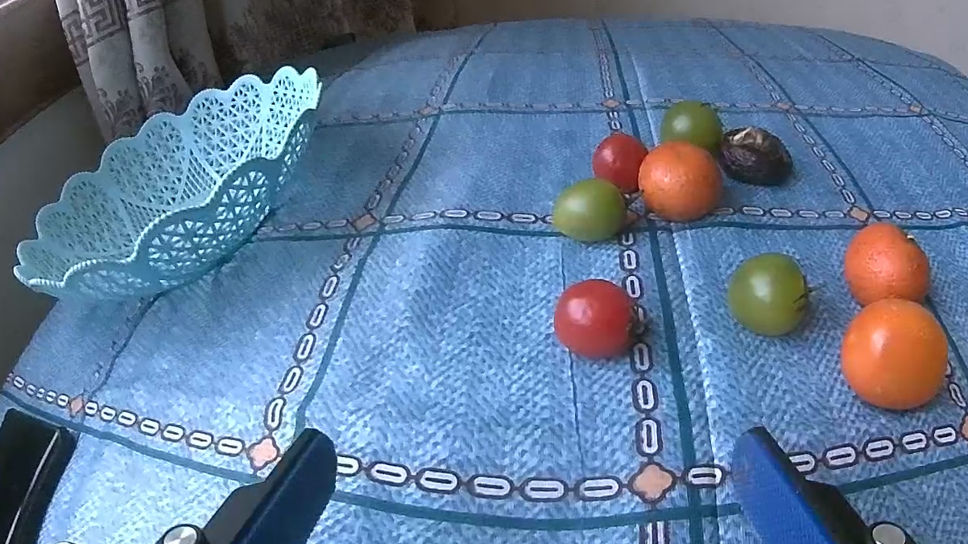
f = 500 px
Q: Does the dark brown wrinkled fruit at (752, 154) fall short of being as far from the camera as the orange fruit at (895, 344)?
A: No
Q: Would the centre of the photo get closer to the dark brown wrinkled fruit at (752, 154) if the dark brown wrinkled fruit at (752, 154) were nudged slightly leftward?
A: Yes
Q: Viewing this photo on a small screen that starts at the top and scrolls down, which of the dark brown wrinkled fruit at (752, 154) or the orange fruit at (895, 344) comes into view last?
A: The orange fruit
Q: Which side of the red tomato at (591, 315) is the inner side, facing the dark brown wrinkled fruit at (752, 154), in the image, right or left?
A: Right
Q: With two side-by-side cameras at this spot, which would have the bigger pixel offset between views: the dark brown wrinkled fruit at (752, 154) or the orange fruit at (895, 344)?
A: The orange fruit
